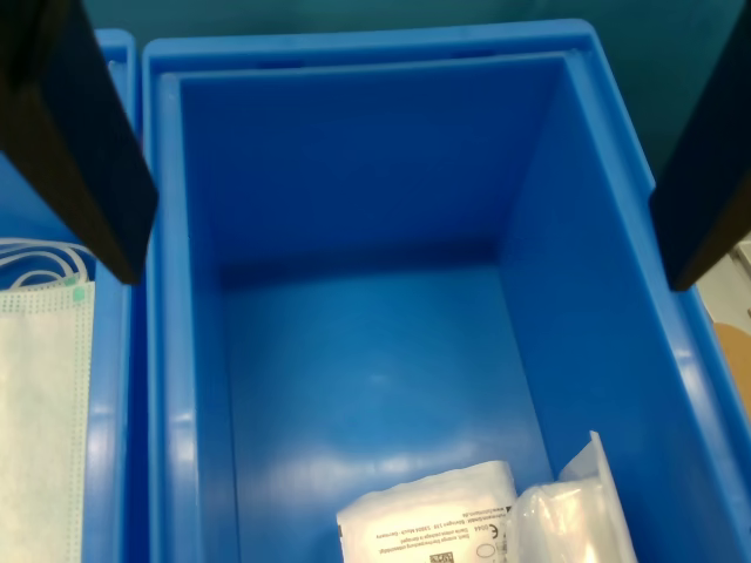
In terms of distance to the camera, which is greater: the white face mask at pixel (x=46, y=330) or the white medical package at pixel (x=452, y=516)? white face mask
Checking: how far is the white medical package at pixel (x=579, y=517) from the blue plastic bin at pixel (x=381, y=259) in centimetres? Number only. 15.5
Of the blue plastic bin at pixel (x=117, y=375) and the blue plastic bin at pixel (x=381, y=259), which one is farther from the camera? blue plastic bin at pixel (x=381, y=259)
